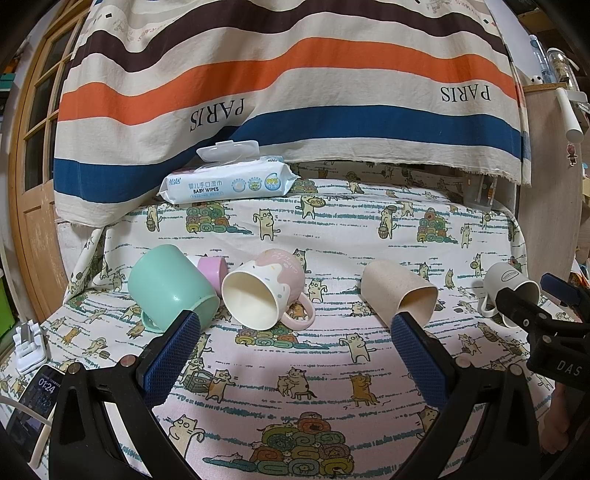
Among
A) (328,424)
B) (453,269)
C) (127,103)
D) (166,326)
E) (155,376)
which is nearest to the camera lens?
(155,376)

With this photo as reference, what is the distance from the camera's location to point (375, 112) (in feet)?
1.12

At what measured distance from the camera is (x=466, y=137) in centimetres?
31.5

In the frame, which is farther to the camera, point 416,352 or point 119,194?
point 119,194

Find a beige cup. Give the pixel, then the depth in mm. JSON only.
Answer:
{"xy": [398, 294], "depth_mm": 248}

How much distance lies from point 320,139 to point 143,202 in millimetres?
344

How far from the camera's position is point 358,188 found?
429 millimetres

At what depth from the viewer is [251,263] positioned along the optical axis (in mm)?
271

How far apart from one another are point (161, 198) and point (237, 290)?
0.23m

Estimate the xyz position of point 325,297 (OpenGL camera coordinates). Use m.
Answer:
(0.052, -0.081, -0.355)

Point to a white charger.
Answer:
(30, 347)

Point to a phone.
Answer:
(35, 403)

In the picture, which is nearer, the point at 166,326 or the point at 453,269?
the point at 166,326

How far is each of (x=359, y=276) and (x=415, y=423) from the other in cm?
26.9

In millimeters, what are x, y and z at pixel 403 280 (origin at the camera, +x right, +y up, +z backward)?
(140, -43, -263)

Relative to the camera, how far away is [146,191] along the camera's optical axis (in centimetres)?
31.1

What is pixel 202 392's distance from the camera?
0.17 metres

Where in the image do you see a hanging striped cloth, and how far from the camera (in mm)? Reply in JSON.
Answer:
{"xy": [295, 92], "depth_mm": 327}

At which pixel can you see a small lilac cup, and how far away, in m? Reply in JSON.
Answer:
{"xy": [212, 270], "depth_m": 0.315}

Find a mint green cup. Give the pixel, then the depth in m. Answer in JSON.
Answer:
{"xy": [170, 288], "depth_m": 0.216}

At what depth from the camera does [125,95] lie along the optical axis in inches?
9.13

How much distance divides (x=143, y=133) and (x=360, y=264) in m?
0.41

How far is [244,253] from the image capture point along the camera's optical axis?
36.7 cm
